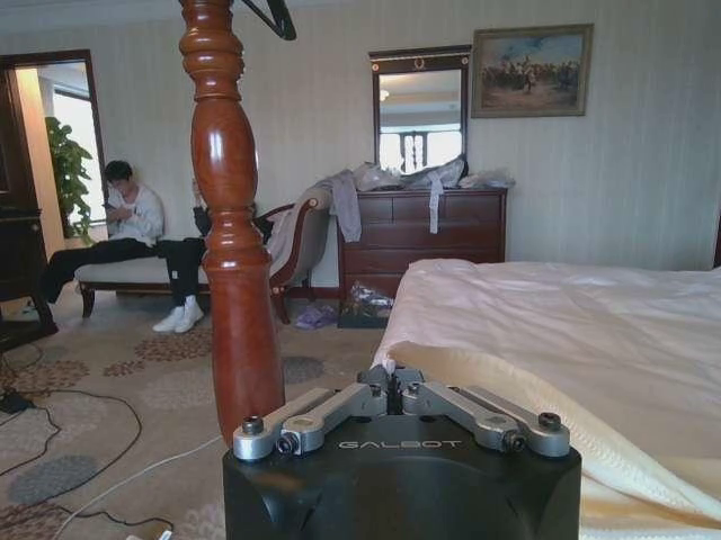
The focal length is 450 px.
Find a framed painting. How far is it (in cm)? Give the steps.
Location: (530, 70)
Edge pixels: (473, 72), (588, 70)
Size in the image = √((588 - 473)² + (72 - 70)²) = 115 px
Physical size ≈ 81.0 cm
Distance from the camera = focal length × physical size / size in the image = 450 × 81.0 / 115 = 317.0 cm
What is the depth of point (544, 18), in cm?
315.0
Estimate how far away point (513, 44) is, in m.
3.205
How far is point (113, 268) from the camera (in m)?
3.196
